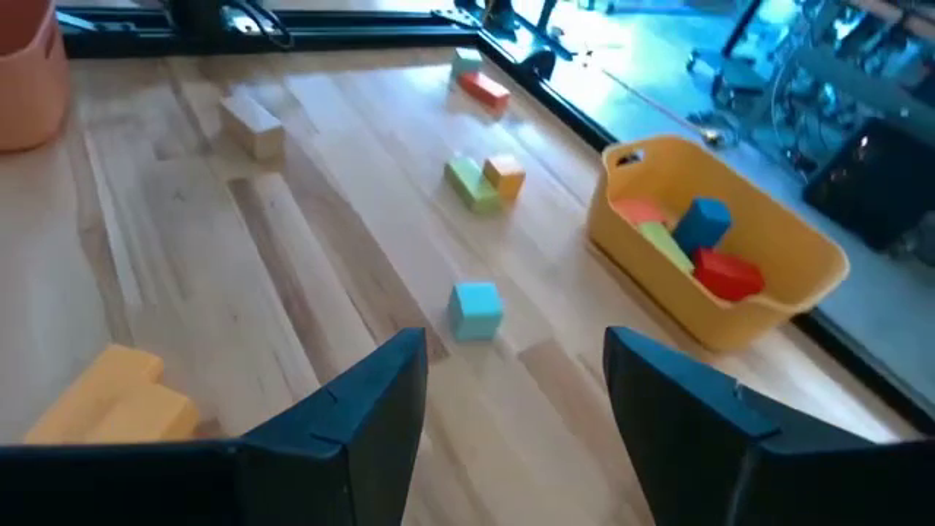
If this photo were rotated a quarter turn clockwise, would the red block at (728, 275) end up above or below the teal cube at (475, 306)? Return JSON. Answer: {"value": "below"}
A guess about which side of the red block at (728, 275) the teal cube at (475, 306) is on turned out incorrect. Which side was guessed, left or right? Return JSON. Answer: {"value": "right"}
